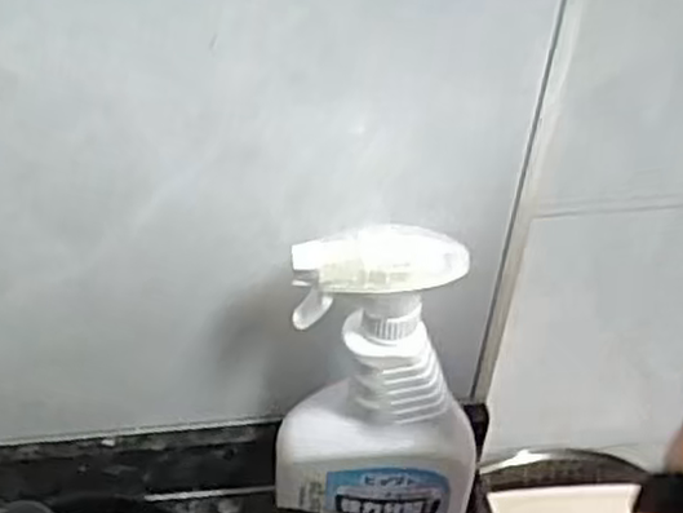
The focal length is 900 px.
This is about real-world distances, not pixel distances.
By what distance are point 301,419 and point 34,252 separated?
19.5 cm

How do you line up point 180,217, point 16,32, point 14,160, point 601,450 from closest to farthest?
point 16,32 → point 14,160 → point 180,217 → point 601,450

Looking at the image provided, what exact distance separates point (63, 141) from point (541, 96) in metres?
0.254

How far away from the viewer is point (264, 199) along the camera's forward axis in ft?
1.682

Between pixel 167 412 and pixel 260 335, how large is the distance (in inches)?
3.74

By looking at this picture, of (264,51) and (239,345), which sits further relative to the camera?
(239,345)

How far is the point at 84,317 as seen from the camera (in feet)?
1.783

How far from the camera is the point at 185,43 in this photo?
1.415 feet

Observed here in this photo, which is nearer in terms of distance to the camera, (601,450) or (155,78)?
(155,78)

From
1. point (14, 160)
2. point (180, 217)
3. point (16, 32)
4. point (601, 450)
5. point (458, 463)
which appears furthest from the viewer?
point (601, 450)

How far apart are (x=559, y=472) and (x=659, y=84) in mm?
546

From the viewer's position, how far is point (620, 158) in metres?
0.840

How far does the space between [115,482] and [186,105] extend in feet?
1.017

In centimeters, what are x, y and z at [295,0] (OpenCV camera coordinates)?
(-2.2, -11.9, 42.5)

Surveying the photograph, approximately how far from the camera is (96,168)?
0.471m

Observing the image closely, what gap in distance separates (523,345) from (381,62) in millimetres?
668

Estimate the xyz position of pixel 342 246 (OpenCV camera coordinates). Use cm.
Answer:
(0.0, -0.5, 46.7)

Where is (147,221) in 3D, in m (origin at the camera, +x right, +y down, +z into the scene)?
(-0.110, -0.020, 0.502)

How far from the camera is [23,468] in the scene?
610 mm

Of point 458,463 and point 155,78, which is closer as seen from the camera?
point 155,78

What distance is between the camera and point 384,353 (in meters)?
0.502

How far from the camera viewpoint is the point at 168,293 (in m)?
0.543

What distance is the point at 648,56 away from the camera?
76.6cm
